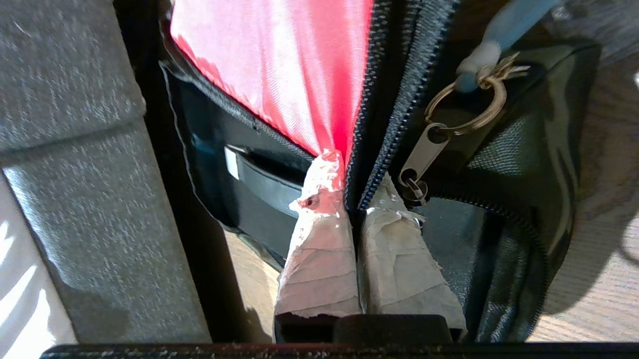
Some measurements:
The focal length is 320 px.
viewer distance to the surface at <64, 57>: 48.2 cm
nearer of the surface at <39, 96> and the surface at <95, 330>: The surface at <39, 96>
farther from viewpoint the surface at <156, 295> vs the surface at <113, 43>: The surface at <156, 295>
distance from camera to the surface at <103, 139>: 54.7 cm
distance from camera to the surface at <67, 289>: 53.9 cm
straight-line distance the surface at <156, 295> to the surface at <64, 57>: 45.2 cm
